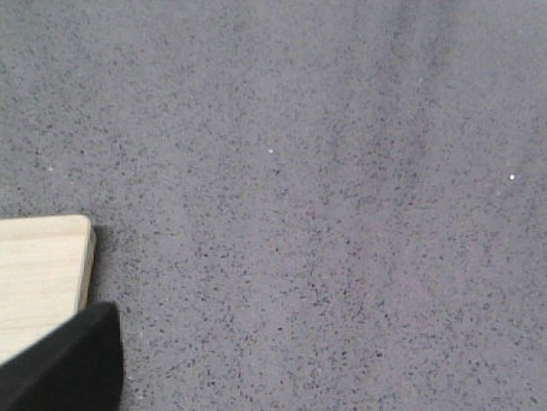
Depth-wise, along the approach, the wooden board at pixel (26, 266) lies in front of the fingers by 20.6 cm.
To be in line with the wooden board, the fingertips should slide 18.5 cm to the left.
